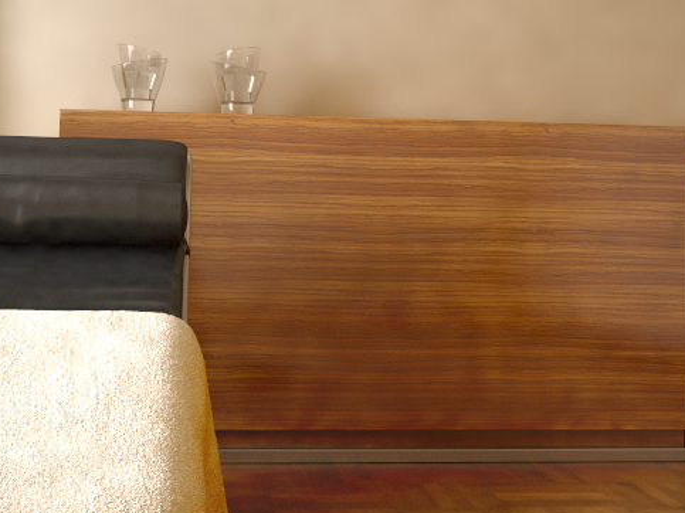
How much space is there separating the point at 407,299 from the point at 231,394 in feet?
1.69

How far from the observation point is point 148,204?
8.06ft

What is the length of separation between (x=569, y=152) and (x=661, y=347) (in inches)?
22.7

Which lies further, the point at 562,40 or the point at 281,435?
the point at 562,40

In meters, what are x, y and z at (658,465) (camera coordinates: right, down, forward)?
(0.83, 0.54, 3.36)

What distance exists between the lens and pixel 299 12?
3679mm

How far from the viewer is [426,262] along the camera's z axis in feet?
10.8

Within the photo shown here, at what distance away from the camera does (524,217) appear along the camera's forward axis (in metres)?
3.33

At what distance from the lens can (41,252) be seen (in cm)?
250

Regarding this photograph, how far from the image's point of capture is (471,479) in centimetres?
313

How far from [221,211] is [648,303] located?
45.9 inches

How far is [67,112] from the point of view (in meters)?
3.18

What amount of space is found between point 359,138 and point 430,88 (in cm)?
55

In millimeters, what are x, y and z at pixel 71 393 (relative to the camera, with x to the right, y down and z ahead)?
(-288, 144, 1349)

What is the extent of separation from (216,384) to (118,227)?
889 millimetres

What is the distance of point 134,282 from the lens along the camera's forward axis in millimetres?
2435

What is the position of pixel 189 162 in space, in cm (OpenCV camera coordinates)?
(-33, -20, 271)

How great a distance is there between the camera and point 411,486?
9.97 ft

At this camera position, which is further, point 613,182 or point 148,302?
point 613,182

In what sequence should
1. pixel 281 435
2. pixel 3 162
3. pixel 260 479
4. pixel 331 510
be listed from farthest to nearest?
pixel 281 435 → pixel 260 479 → pixel 331 510 → pixel 3 162

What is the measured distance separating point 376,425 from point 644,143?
104 centimetres

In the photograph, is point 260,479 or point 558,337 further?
point 558,337

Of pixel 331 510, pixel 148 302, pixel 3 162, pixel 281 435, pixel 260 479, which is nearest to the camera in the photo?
pixel 148 302
